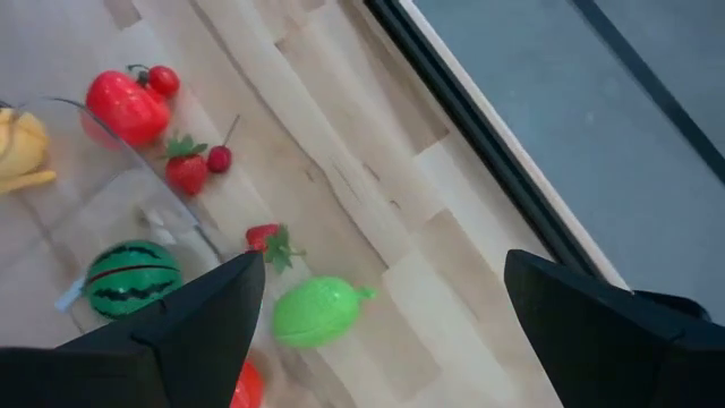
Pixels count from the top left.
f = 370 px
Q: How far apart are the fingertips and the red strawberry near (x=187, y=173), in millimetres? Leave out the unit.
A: 246
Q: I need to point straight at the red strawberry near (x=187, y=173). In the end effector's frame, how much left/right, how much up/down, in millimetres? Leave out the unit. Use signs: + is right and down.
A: -152, 28
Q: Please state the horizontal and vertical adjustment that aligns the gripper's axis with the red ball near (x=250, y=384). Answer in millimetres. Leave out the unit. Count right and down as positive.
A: -91, 161
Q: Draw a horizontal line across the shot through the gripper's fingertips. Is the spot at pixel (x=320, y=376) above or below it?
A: below
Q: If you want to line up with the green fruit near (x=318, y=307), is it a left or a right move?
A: left
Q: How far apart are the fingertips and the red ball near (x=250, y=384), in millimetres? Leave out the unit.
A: 213
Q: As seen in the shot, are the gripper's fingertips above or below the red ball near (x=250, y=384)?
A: above
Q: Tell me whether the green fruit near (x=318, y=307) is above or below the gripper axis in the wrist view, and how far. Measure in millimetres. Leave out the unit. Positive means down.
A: 109
